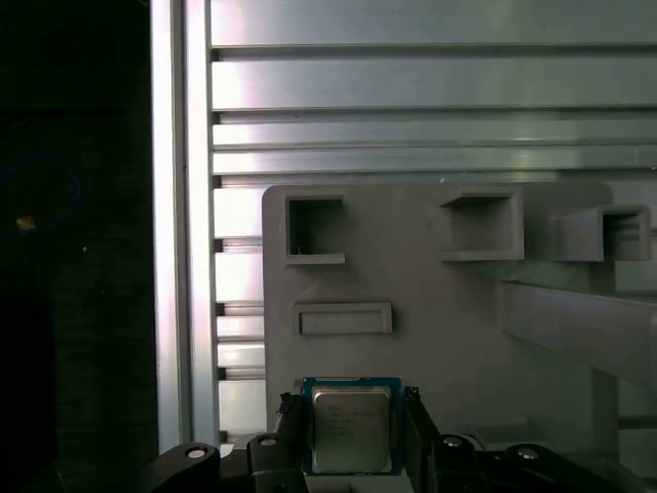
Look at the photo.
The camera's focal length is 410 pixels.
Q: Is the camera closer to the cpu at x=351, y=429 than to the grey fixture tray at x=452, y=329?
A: yes
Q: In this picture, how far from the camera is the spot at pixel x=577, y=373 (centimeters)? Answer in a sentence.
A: From the viewpoint of this photo, the spot at pixel x=577, y=373 is 24.9 centimeters away.
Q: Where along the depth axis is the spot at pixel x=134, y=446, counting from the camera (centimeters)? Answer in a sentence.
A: Seen from the camera, the spot at pixel x=134, y=446 lies at a depth of 107.3 centimeters.
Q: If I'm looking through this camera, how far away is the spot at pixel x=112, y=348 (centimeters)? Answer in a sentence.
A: From the lens, the spot at pixel x=112, y=348 is about 107.4 centimeters away.
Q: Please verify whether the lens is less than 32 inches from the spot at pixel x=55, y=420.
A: no
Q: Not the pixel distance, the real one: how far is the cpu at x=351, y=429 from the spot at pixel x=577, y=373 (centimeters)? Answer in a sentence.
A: The cpu at x=351, y=429 and the spot at pixel x=577, y=373 are 17.6 centimeters apart.
